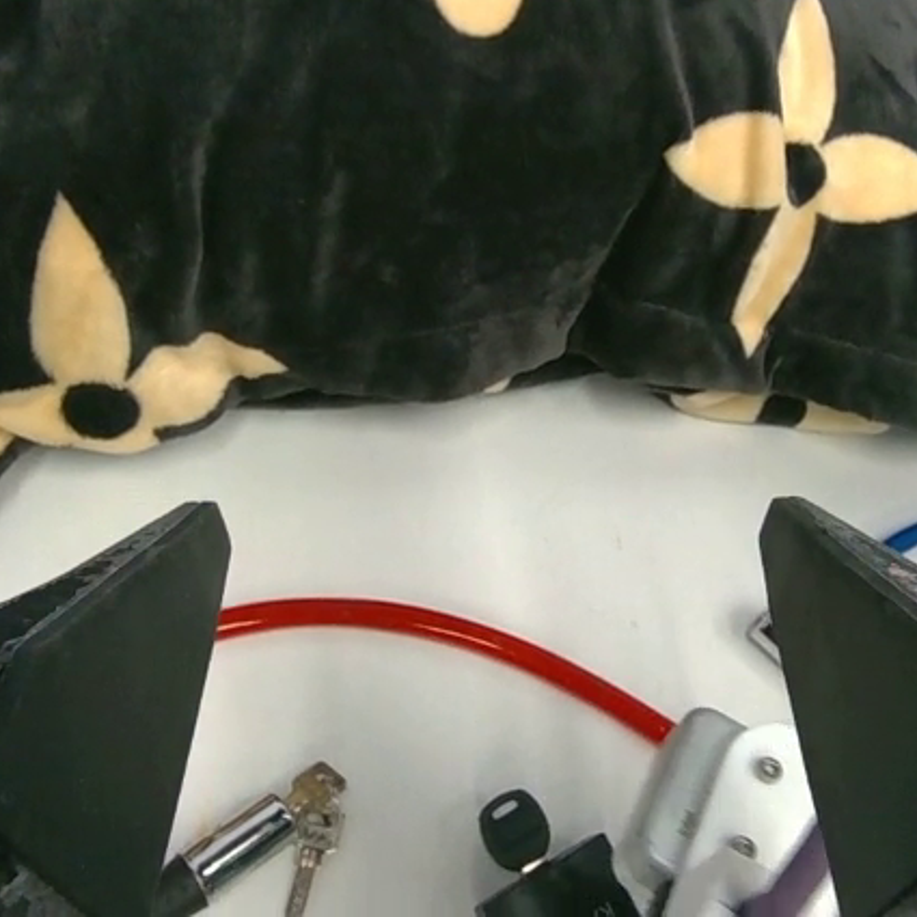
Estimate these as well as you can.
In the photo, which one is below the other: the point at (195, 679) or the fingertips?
The point at (195, 679)
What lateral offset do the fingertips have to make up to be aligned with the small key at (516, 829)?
Right by 0.5cm
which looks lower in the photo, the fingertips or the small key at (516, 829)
The small key at (516, 829)
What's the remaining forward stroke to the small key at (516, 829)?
Around 2.2cm
